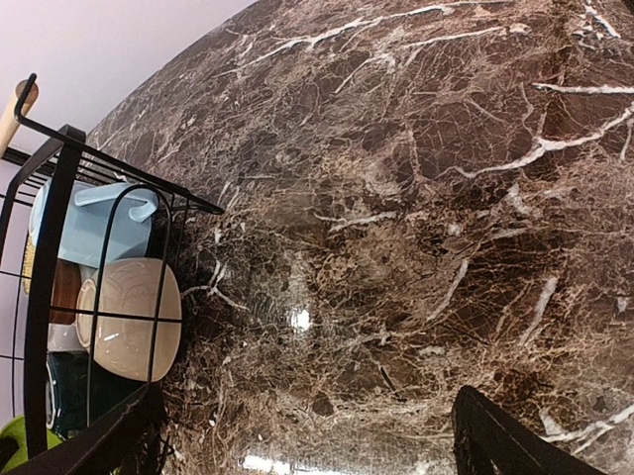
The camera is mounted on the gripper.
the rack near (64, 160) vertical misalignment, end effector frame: up by 6 cm
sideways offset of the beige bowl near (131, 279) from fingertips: left by 15 cm
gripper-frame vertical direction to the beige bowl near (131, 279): down
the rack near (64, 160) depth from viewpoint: 16 cm
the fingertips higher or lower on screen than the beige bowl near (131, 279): lower
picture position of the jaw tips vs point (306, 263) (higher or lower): lower
